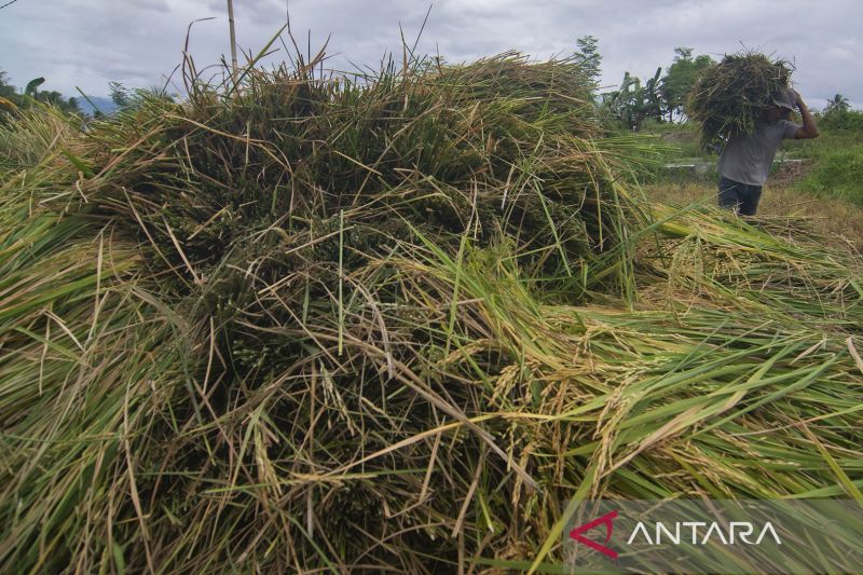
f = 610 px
The camera is separated from the man's gray t-shirt by 4.36 m.
